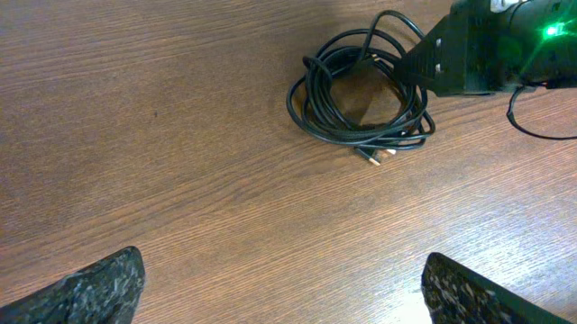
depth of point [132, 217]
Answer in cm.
Somewhere near 26.9 centimeters.
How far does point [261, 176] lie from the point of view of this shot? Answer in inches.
Maybe 11.6 inches.
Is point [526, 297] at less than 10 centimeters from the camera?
No
